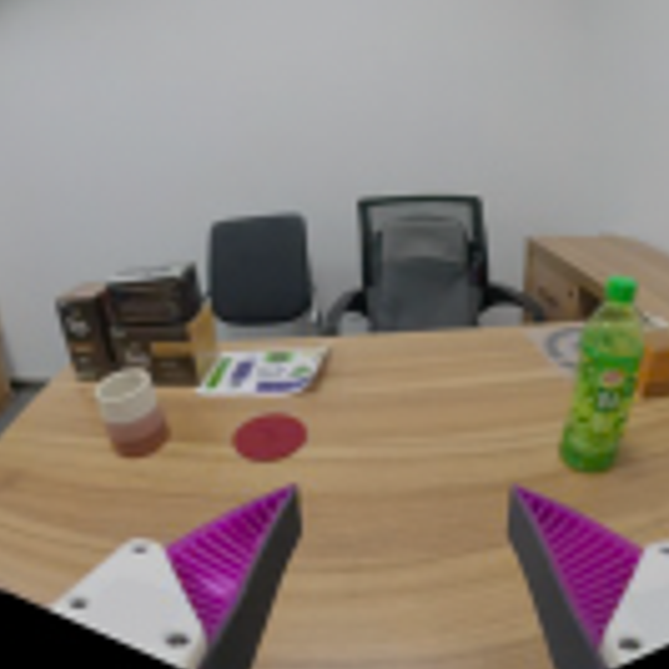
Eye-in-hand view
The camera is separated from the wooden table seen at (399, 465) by 44 cm.
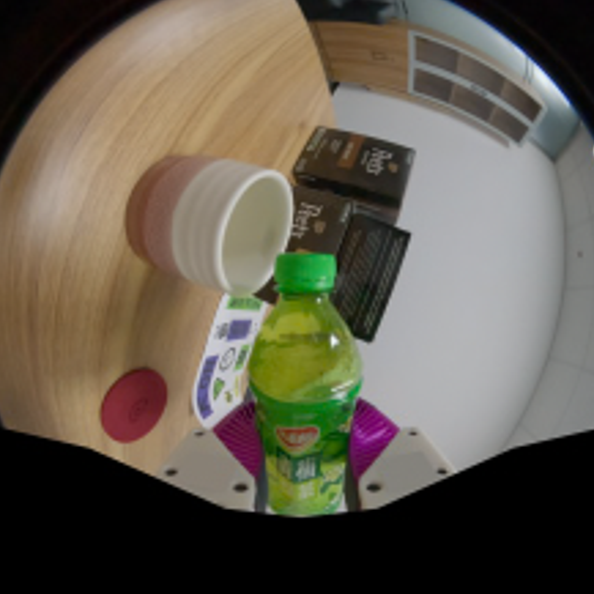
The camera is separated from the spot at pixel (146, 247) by 12 cm.
